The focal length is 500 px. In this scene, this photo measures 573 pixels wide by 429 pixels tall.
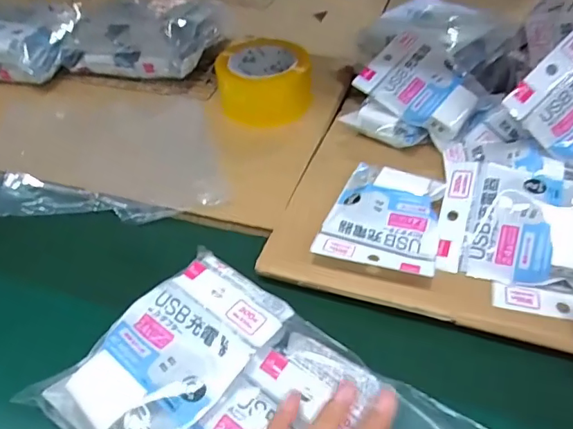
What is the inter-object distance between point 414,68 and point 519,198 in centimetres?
19.8

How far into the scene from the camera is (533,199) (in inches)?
15.57

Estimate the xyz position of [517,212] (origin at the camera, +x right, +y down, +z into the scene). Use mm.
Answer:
(183, -1, 399)

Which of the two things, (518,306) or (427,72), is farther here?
(427,72)

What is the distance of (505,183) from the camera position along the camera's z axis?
41.0cm

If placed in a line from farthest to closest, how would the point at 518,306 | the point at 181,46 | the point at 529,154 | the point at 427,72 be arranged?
the point at 181,46, the point at 427,72, the point at 529,154, the point at 518,306

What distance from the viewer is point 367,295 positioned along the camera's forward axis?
40.8 centimetres

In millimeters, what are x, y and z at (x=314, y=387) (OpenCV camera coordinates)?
(18, 114, 332)

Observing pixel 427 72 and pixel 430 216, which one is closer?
pixel 430 216

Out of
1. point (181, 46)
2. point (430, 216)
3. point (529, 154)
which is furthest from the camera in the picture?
point (181, 46)

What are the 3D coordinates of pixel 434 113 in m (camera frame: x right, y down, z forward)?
(0.153, -0.104, 0.522)

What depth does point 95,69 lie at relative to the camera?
2.168 ft

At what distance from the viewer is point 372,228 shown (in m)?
0.424

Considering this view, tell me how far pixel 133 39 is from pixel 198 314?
42.4 cm

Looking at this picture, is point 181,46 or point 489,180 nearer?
point 489,180

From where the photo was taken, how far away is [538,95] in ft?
1.454

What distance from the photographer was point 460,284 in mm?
399

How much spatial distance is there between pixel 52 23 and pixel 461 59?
0.524m

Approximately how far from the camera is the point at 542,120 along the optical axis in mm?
449

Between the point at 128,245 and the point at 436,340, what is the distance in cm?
49.4

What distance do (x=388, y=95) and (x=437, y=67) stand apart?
2.34 inches

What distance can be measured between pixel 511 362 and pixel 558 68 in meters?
0.253

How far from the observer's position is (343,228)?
42.5 cm
